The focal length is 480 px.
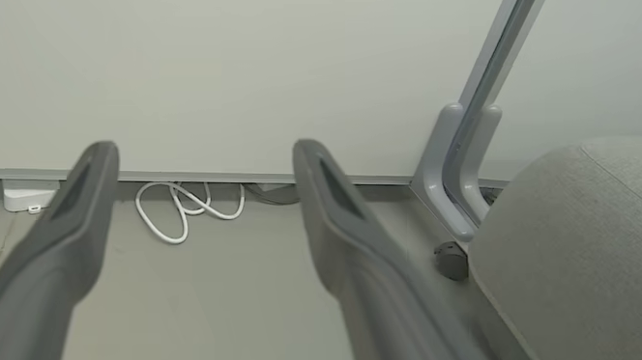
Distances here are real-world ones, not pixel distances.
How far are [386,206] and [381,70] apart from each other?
30.8 centimetres

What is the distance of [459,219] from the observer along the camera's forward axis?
90.9cm

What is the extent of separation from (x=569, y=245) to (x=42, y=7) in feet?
2.287

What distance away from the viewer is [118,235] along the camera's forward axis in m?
0.736

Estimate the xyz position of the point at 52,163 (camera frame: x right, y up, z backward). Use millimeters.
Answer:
(-429, 21, -696)

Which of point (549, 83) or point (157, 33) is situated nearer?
point (157, 33)

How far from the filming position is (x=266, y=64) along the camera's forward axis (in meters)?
0.711

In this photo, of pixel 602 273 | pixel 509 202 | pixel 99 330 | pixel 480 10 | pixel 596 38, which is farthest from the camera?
pixel 596 38

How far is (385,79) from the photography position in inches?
31.47

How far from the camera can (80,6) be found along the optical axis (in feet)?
1.845

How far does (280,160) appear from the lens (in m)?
0.833

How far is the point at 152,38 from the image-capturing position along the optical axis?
0.625 meters

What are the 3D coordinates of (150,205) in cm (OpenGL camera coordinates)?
(-30.2, -4.9, -81.4)

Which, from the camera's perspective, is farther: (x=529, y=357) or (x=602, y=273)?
(x=529, y=357)

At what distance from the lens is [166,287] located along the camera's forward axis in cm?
68.9

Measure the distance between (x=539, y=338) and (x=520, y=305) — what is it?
4.1cm

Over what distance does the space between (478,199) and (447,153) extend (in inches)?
3.91

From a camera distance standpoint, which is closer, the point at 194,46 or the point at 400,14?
the point at 194,46

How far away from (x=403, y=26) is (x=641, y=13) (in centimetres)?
43.5

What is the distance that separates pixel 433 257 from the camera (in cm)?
91.0

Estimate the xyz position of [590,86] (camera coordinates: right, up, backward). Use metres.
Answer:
(0.489, 0.176, -0.953)

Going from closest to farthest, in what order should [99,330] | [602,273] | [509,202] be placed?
[602,273] < [99,330] < [509,202]

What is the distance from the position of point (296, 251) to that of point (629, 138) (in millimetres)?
484
